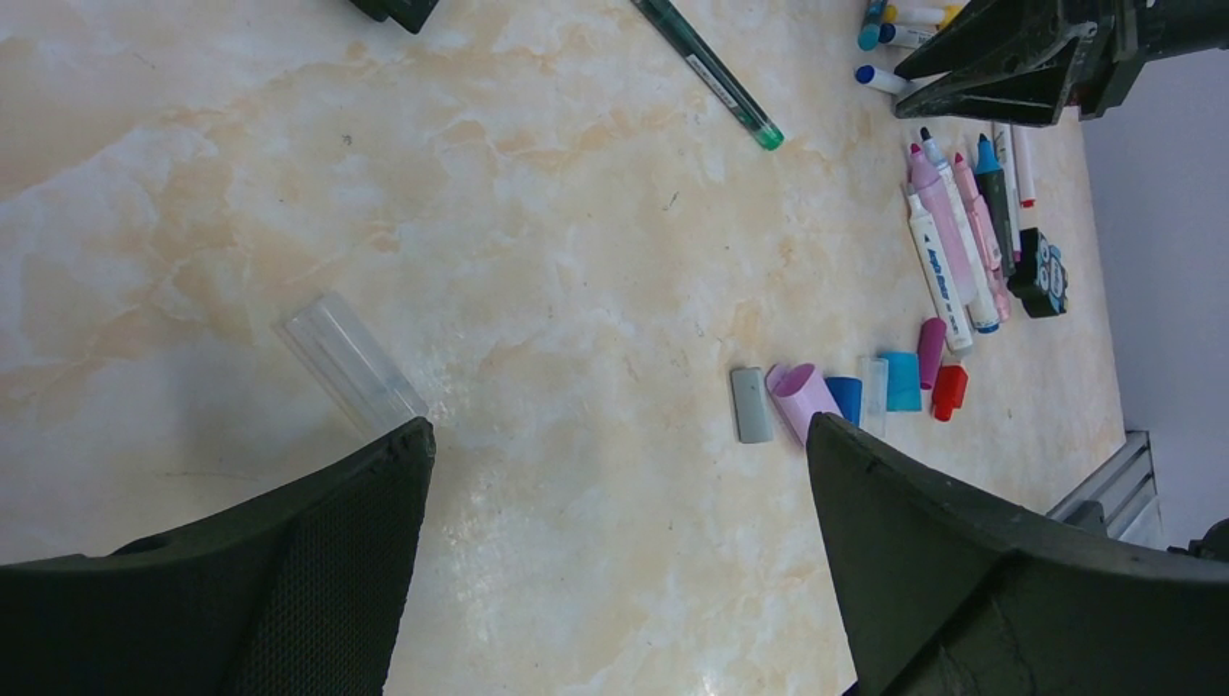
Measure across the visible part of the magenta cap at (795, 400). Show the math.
Actual size: about 2.3 cm
Edge pixels: (780, 411), (824, 382)
Apparent size = sqrt((824 - 780)^2 + (411 - 382)^2) = 53 px
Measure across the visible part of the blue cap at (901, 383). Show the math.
Actual size: about 3.0 cm
Edge pixels: (899, 353), (903, 411)
Apparent size = sqrt((903 - 899)^2 + (411 - 353)^2) = 58 px
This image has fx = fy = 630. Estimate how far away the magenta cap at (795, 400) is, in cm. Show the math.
Distance = focal length * actual size / apparent size = 630 * 2.3 / 53 = 27.3 cm
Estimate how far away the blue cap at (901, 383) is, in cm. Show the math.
Distance = focal length * actual size / apparent size = 630 * 3.0 / 58 = 32.6 cm
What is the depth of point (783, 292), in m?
0.286
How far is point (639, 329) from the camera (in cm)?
22.9
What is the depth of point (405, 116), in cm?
18.0
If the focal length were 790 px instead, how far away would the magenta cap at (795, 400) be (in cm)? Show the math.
Distance = focal length * actual size / apparent size = 790 * 2.3 / 53 = 34.3 cm
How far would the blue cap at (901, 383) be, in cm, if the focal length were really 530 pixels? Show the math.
Distance = focal length * actual size / apparent size = 530 * 3.0 / 58 = 27.4 cm
